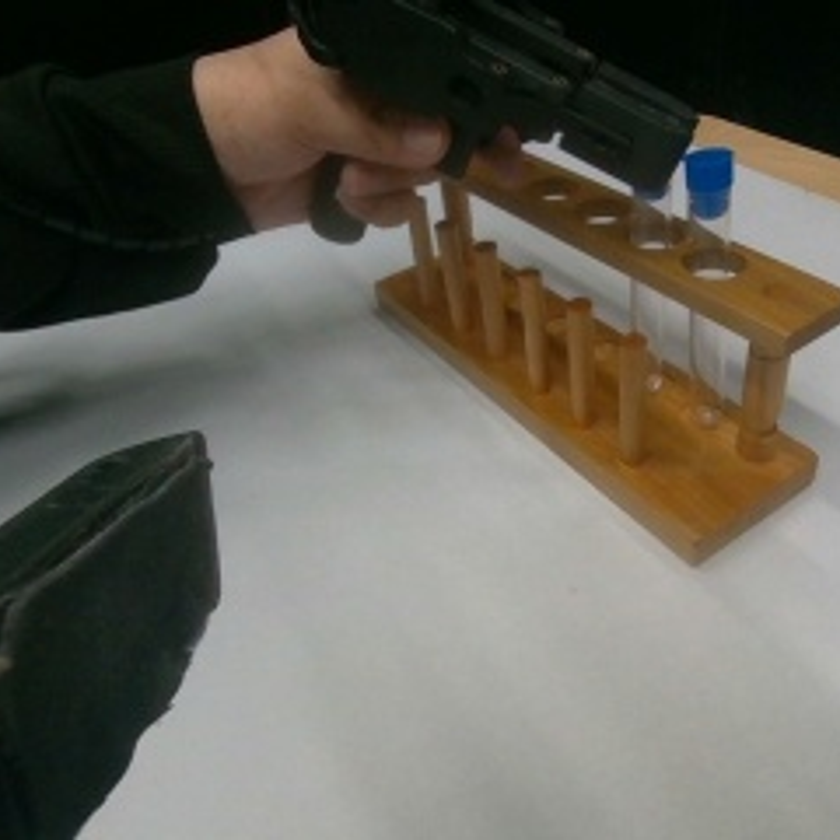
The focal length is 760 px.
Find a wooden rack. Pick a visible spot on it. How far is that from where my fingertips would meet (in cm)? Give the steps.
Where the fingertips would meet: pixel (566, 463), depth: about 11.2 cm
Wooden rack: pixel (694, 477), depth: about 28.7 cm
Forward = object depth - fingertip depth = 28.7 - 11.2 = 17.5 cm
Right of the fingertips: about 6.2 cm
Down from the fingertips: about 1.6 cm
Distance = sqrt(forward^2 + right^2 + down^2) = sqrt(17.5^2 + 6.2^2 + 1.6^2) = 18.6 cm
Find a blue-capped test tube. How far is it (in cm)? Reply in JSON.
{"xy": [712, 162], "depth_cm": 24.8}
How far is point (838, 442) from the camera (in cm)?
31.5
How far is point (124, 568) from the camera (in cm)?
7.0
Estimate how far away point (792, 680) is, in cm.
23.7
